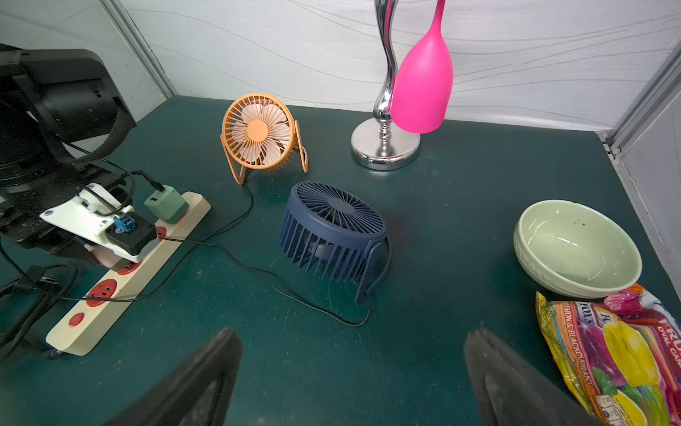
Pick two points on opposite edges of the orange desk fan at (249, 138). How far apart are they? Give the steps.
Actual span ≈ 13.9 cm
Edge pixels: (222, 143), (299, 129)
Span in the image = √((299 − 222)² + (143 − 129)²) = 78 px
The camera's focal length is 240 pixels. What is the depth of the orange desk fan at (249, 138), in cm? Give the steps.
Depth = focal length × actual span ÷ span in the image = 240 × 13.9 ÷ 78 = 42.8 cm
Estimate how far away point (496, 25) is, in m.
0.431
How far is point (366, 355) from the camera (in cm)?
28.5
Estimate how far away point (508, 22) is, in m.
0.424
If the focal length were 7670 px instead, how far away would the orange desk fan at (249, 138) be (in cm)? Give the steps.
Depth = focal length × actual span ÷ span in the image = 7670 × 13.9 ÷ 78 = 1366.8 cm
